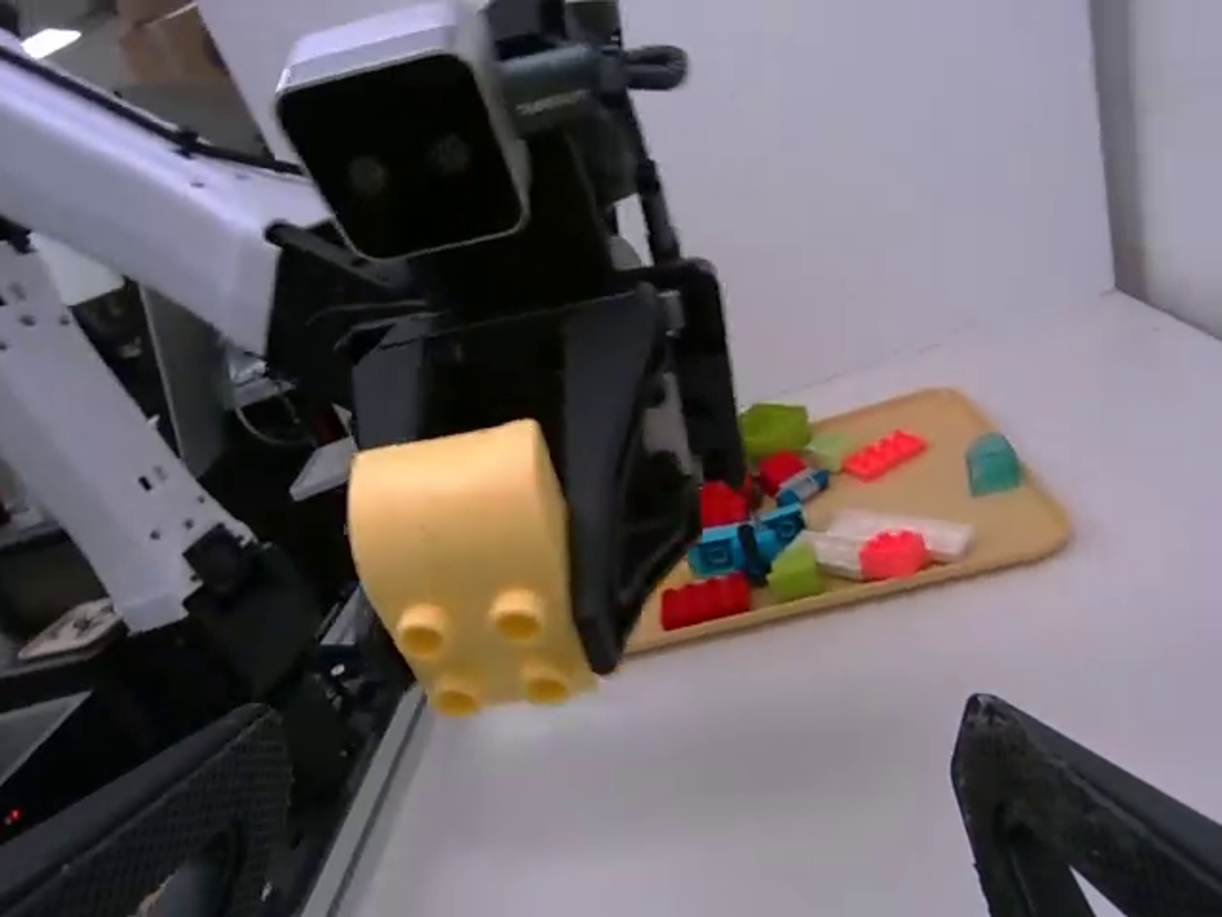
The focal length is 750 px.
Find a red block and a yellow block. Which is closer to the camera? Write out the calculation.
Red block: pixel (898, 447), depth ≈ 63.7 cm
Yellow block: pixel (455, 516), depth ≈ 11.7 cm
Compare the depths: 11.7 < 63.7
Closer to the camera: yellow block
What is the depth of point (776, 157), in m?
0.736
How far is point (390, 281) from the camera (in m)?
0.263
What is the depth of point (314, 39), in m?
0.146
